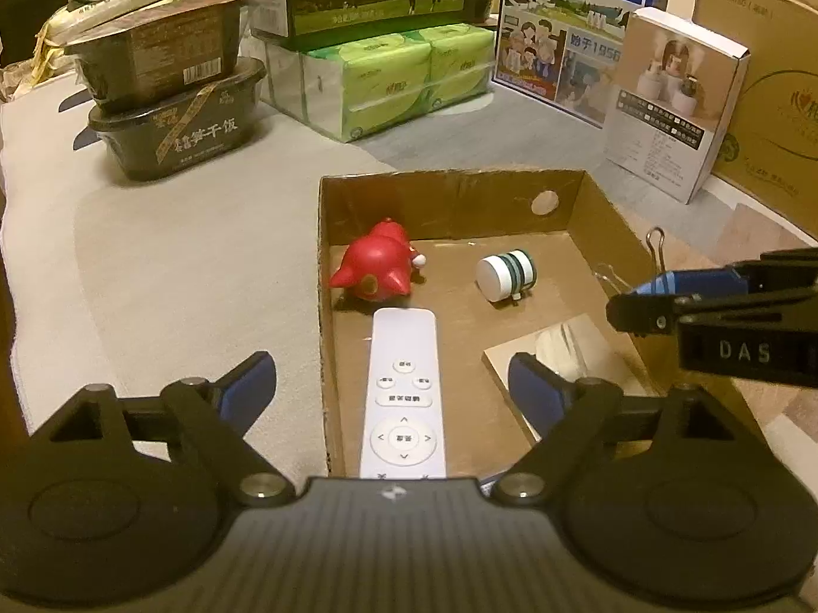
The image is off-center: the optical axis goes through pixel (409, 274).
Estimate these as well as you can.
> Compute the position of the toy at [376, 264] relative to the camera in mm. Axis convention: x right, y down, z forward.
(-11, 8, 273)
